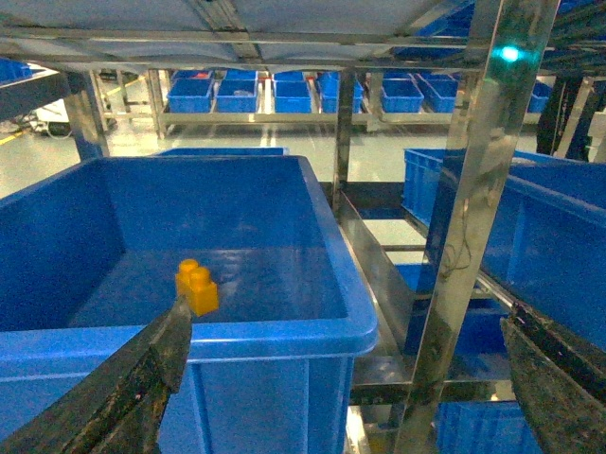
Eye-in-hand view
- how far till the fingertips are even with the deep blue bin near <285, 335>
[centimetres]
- 7.6 centimetres
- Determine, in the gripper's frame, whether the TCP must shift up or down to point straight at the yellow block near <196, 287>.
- down
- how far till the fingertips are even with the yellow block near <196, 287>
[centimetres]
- 31.8 centimetres
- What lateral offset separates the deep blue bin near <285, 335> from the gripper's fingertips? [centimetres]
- left by 2.1 centimetres
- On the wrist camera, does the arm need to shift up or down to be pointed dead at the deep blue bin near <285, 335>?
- down
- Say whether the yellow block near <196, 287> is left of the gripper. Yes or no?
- yes
